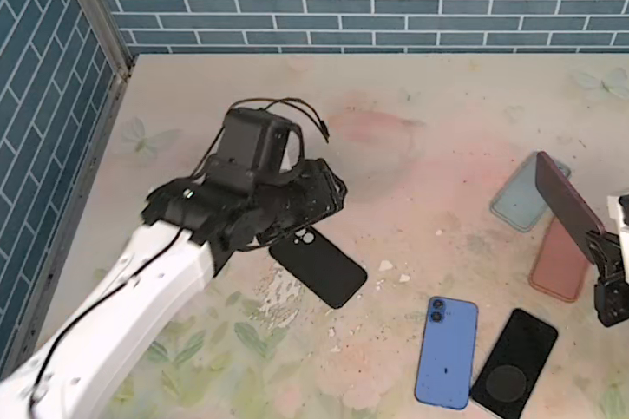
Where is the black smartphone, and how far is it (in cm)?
(515, 361), 87.0 cm
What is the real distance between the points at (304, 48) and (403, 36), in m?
0.198
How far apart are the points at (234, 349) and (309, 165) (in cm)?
34.3
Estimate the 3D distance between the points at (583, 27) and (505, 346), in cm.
63.1
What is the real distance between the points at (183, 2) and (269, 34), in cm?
16.5
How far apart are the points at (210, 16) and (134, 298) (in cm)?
78.6
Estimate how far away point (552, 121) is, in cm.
115.3
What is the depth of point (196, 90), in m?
1.220
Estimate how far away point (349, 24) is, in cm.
120.9
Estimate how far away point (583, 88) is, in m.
1.200
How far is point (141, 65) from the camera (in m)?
1.238
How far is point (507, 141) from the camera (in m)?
1.123
